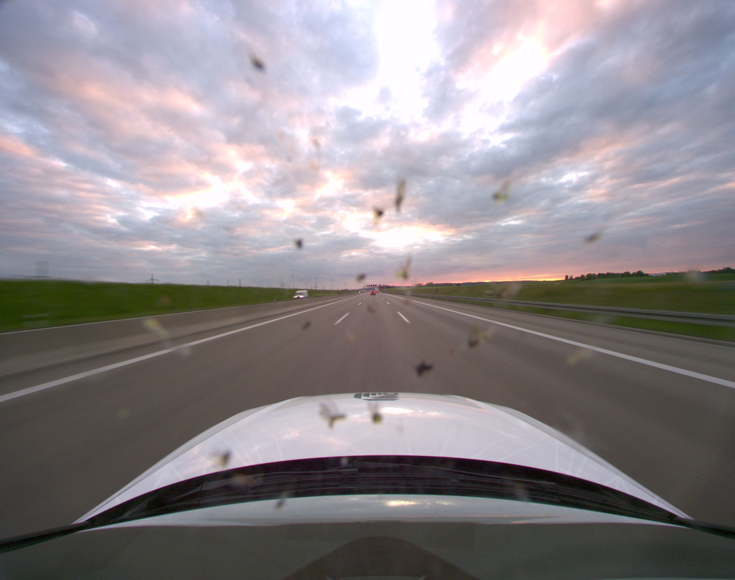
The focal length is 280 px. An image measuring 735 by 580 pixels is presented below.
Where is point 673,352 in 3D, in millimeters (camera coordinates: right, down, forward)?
(6779, 1428, 6188)

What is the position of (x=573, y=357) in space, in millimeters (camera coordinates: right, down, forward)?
(4337, 1474, 5931)

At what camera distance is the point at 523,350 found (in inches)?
263

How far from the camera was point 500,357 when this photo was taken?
6.05 m

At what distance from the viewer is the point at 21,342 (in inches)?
209

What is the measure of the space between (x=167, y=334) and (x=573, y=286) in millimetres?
21761

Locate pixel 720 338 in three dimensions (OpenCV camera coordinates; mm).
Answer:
(9323, 1313, 7376)

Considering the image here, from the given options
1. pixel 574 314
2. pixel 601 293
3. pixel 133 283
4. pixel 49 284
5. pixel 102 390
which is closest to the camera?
pixel 102 390

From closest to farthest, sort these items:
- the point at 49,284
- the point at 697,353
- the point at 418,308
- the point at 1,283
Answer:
the point at 697,353
the point at 418,308
the point at 1,283
the point at 49,284

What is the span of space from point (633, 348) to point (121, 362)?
39.1 ft

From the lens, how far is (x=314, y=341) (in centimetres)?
839

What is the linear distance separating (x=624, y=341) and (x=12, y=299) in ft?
132

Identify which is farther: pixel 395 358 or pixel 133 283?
pixel 133 283

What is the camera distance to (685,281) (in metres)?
11.4

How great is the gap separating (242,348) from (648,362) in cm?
914

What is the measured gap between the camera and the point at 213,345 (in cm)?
779

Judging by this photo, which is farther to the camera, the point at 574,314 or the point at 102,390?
the point at 574,314

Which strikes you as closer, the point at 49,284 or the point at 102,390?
the point at 102,390

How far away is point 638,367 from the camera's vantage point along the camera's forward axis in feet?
16.9

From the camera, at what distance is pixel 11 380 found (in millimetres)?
4816

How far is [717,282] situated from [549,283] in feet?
33.4

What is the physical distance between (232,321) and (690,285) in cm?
1965

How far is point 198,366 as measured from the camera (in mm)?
5636
